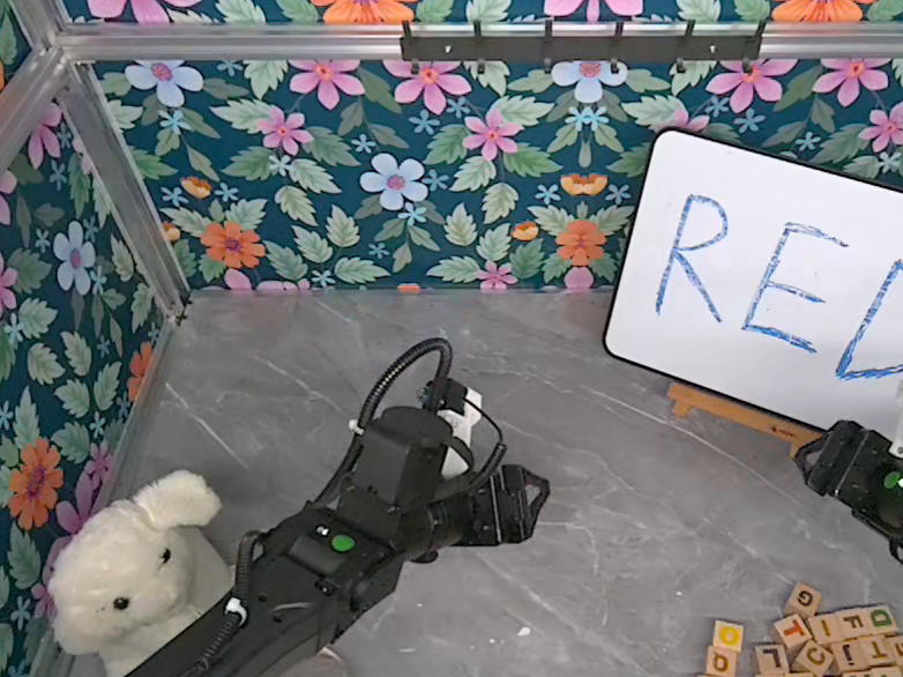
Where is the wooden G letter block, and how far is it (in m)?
(805, 596), 0.906 m
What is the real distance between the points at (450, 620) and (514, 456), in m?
0.226
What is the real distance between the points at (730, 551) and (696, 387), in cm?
20.5
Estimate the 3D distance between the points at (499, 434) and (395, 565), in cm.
13.3
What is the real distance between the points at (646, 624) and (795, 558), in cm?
19.5
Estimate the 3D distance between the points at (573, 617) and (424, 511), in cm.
31.7
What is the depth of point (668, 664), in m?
0.892
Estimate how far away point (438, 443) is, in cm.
63.4
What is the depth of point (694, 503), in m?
1.013
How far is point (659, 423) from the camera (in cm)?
109.0
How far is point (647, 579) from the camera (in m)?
0.958
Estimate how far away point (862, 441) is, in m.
0.692
